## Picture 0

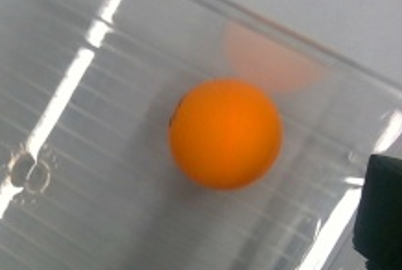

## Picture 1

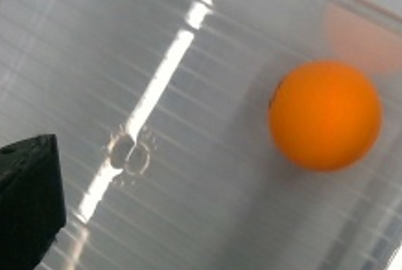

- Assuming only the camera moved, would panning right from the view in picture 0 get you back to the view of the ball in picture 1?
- no
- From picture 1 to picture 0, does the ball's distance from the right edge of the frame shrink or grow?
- grow
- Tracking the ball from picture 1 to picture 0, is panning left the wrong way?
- no
